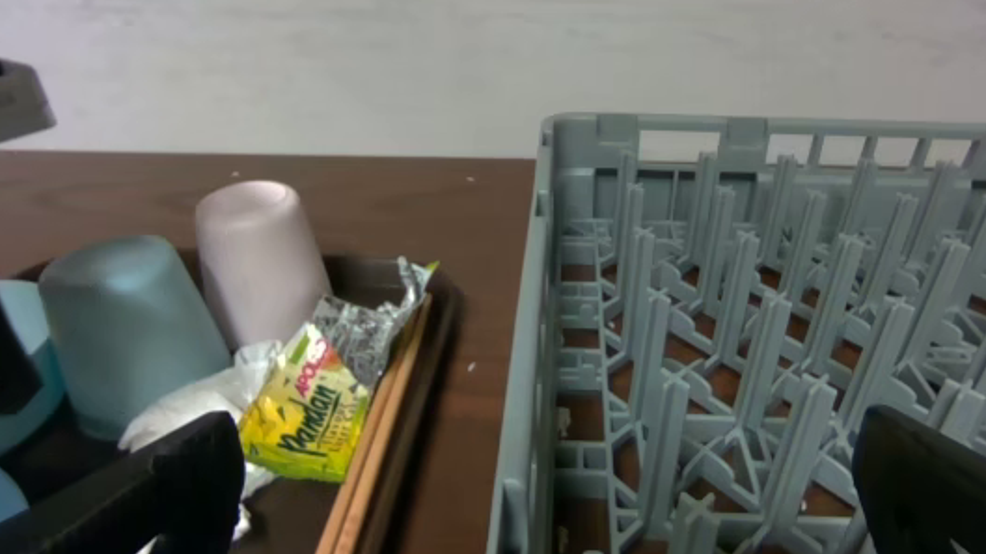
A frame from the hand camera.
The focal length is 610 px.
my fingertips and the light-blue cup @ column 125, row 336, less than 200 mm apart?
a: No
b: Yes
a
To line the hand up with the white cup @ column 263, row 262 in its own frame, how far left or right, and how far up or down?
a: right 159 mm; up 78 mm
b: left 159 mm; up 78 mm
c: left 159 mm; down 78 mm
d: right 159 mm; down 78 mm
c
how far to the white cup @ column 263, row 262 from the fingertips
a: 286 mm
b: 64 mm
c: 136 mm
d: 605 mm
a
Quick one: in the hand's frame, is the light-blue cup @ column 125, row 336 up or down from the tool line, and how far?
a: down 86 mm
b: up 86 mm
a
